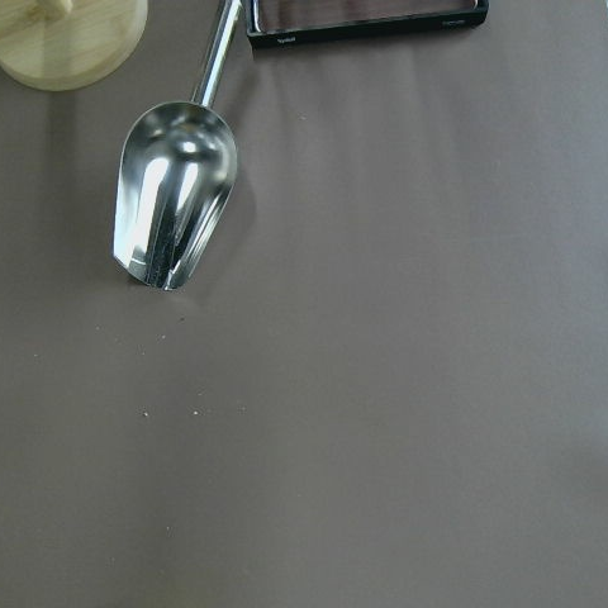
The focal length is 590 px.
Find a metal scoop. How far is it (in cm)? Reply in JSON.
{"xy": [177, 161], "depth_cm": 47.3}
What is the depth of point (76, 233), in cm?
49.7
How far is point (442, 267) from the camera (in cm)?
47.3
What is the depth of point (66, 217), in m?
0.500
